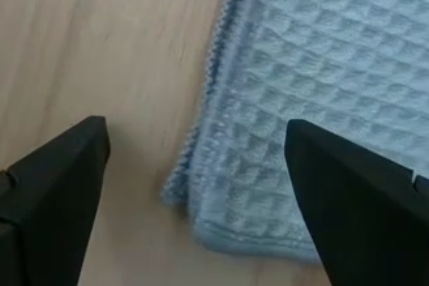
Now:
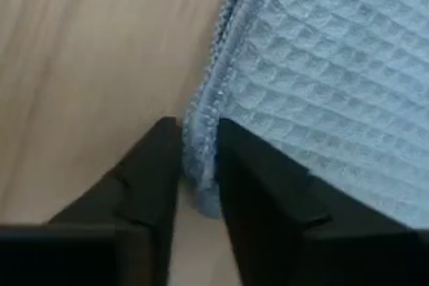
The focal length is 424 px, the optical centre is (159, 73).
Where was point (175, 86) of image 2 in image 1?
[169, 120]
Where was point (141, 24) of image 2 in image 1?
[130, 64]
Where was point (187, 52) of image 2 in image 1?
[177, 87]
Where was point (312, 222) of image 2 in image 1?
on the gripper
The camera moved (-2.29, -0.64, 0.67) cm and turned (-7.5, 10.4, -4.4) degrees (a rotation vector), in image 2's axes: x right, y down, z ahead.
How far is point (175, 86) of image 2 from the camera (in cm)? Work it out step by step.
Match in image 1: (169, 120)
Lens distortion: small
Corrected for the turn = (169, 120) rotated by (7.5, -10.4, 4.4) degrees = (90, 62)
Disparity in x = 90 - 175 = -85 px
Pixels from centre = 90 - 159 = -69 px
Depth = (focal length · move right - pixels from centre · move ahead) / disparity = (424 · (-2.29) - (-69) · 0.67) / (-85) = (-970.96 - (-46.23)) / (-85) = -924.73 / (-85) = 10.9 cm
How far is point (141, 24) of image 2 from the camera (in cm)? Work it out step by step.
Match in image 1: (130, 64)
Lens distortion: small
Corrected for the turn = (130, 64) rotated by (7.5, -10.4, 4.4) degrees = (53, 1)
Disparity in x = 53 - 141 = -88 px
Pixels from centre = 53 - 159 = -106 px
Depth = (focal length · move right - pixels from centre · move ahead) / disparity = (424 · (-2.29) - (-106) · 0.67) / (-88) = (-970.96 - (-71.02)) / (-88) = -899.94 / (-88) = 10.2 cm
